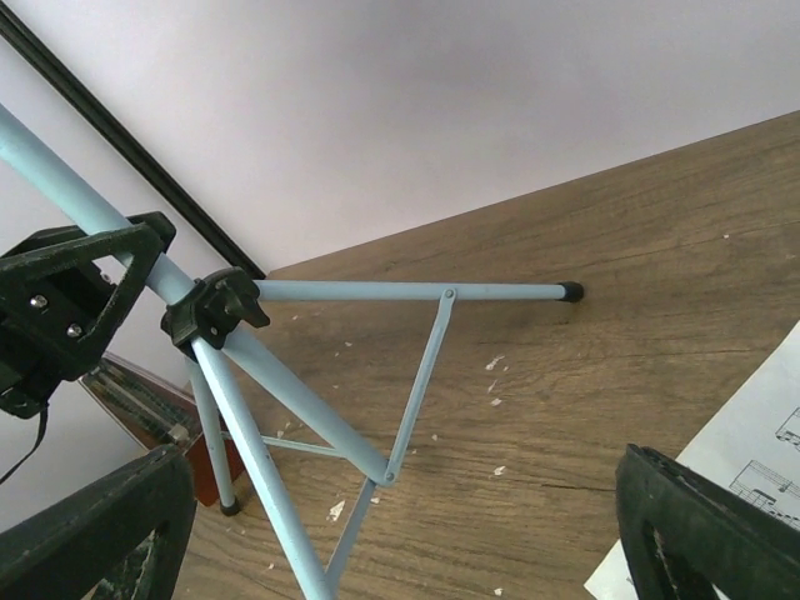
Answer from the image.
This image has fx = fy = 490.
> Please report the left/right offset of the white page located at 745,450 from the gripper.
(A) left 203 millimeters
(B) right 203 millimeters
B
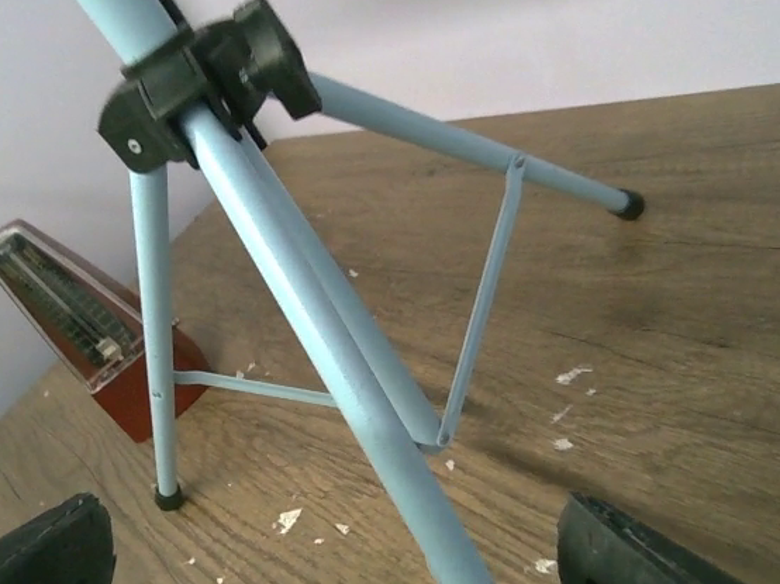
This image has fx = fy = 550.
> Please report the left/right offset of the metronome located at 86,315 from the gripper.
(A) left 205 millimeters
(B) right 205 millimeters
A
